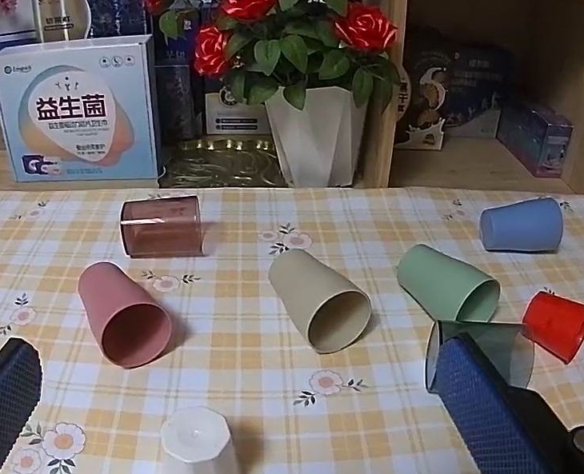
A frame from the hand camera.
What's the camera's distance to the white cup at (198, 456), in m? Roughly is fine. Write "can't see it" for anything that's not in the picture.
0.30 m.
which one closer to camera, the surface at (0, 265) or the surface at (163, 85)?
The surface at (0, 265).
